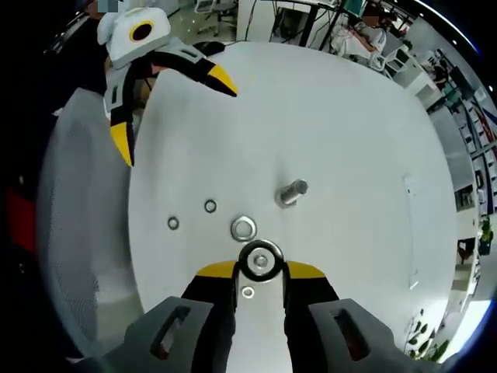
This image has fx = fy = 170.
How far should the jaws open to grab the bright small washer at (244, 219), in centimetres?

around 3.5 cm

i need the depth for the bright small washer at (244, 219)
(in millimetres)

around 223 mm

